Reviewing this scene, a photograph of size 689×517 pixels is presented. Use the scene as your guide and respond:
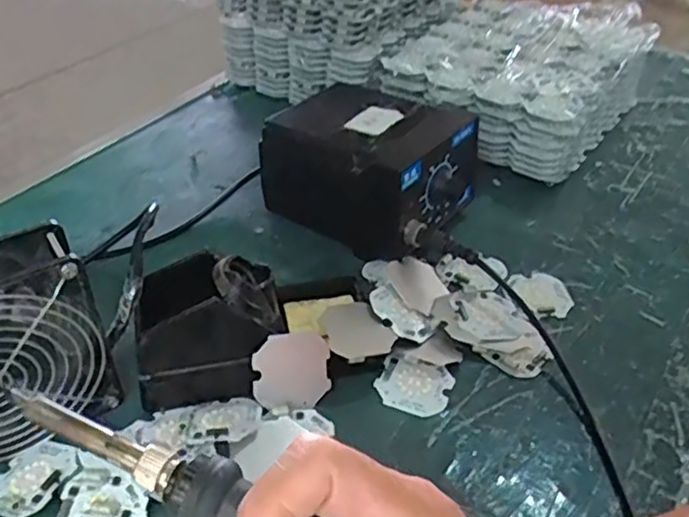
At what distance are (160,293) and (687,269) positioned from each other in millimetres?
398

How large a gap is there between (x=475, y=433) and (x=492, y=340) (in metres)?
0.070

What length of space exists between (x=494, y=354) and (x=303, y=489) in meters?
0.287

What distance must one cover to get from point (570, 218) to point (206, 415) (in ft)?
1.133

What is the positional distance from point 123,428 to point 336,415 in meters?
0.128

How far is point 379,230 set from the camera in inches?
19.85

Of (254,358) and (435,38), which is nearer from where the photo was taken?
(254,358)

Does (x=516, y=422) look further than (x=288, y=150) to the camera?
No

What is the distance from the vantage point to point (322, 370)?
1.348 feet

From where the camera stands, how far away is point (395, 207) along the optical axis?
18.91 inches

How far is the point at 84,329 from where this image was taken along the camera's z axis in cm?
36.4

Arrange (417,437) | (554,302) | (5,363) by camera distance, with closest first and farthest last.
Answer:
(5,363) → (417,437) → (554,302)

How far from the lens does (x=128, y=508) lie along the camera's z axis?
34.8 cm

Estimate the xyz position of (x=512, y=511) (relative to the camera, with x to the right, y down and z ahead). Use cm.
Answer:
(9.2, 13.9, 36.6)

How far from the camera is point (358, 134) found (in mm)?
503

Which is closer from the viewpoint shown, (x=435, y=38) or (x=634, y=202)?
(x=634, y=202)

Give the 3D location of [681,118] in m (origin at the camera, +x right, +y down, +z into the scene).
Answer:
(0.358, -0.149, 0.707)

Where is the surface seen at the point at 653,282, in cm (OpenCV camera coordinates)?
(23.5, 1.8, 50.6)

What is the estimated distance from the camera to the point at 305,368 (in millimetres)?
410

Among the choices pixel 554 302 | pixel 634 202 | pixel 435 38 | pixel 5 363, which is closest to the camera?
pixel 5 363

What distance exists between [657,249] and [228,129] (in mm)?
421

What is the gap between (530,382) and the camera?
43.1cm

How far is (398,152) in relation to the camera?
48.1 cm
